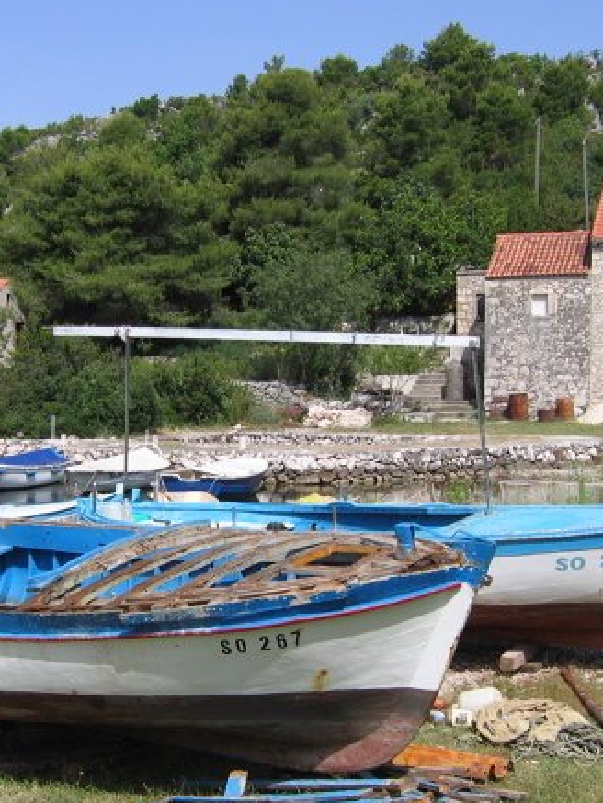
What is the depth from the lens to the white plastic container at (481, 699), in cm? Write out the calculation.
Edge pixels: (454, 705), (503, 696)
Physical span parallel to the image plane ≈ 38.3 cm
Span in the image = √((503 - 454)² + (705 - 696)²) = 50 px
Focal length ≈ 1170 px
Depth = focal length × physical span / span in the image = 1170 × 38.3 / 50 = 896.2 cm
